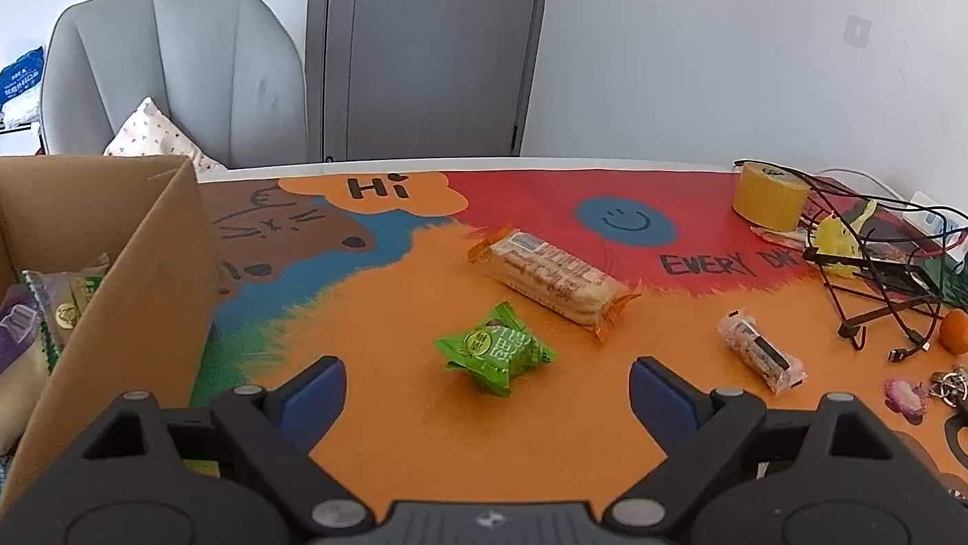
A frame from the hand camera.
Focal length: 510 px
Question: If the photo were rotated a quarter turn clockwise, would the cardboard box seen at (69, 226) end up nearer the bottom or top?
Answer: top

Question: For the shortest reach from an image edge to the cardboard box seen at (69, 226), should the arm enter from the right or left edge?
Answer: left

